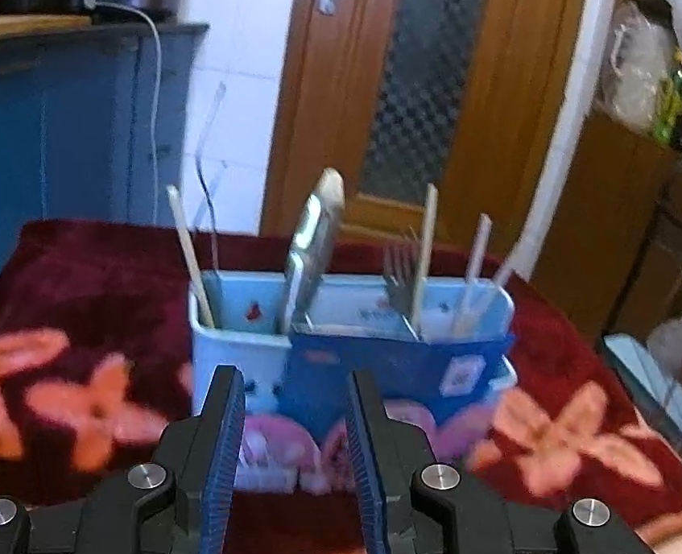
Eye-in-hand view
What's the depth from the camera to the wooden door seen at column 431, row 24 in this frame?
Roughly 1.30 m.
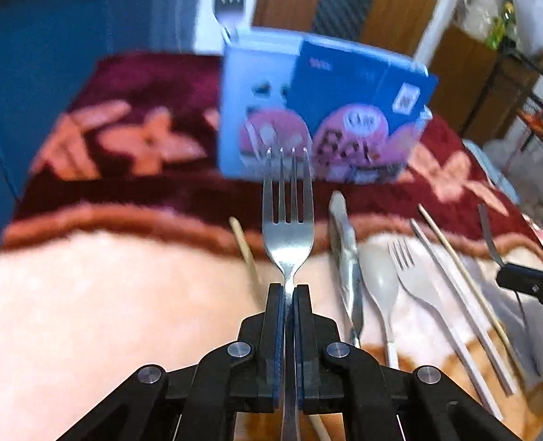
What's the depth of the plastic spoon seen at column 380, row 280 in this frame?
Roughly 0.18 m.
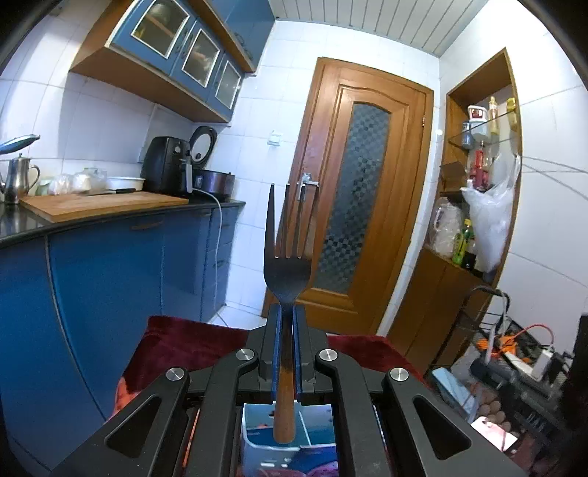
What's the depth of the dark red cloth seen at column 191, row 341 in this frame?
Roughly 0.39 m.
